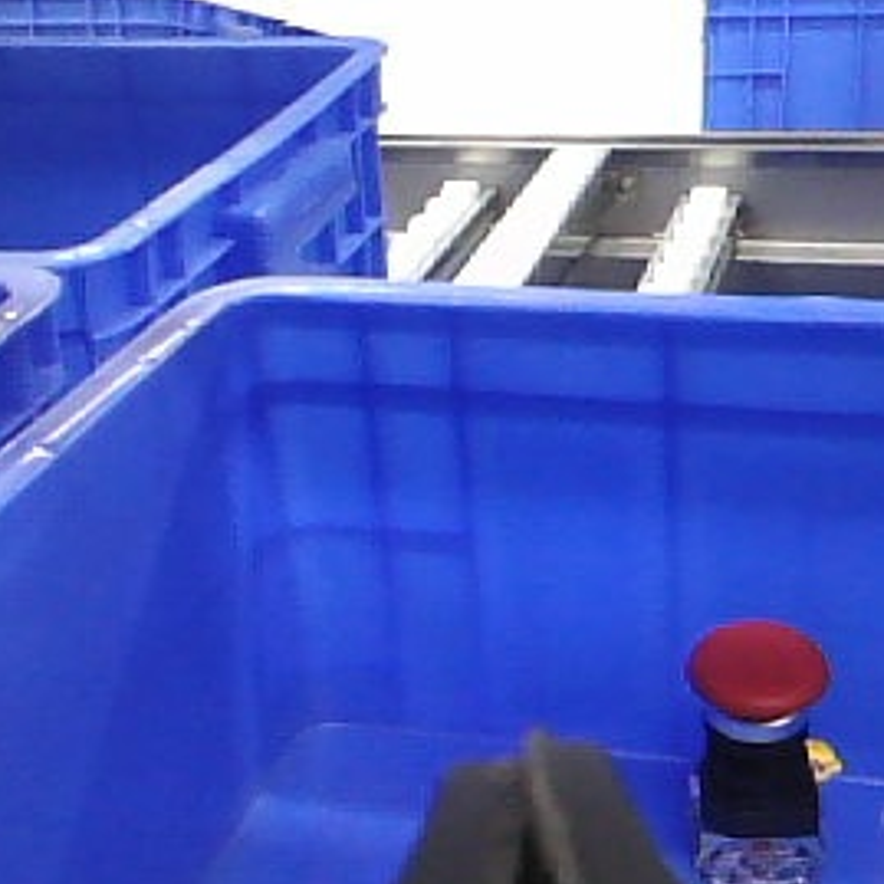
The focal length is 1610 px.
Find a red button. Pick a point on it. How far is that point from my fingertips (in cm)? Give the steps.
Where the fingertips would meet: at (528, 873), depth ≈ 11.7 cm
Red button: at (757, 668), depth ≈ 42.3 cm
Forward = object depth - fingertip depth = 42.3 - 11.7 = 30.6 cm
Right of the fingertips ≈ 6.2 cm
Down from the fingertips ≈ 2.9 cm
Straight-line distance = √(forward² + right² + down²) = √(30.6² + 6.2² + 2.9²) = 31.4 cm
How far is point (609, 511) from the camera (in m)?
0.467
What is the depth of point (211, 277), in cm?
59.2
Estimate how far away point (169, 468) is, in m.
0.436
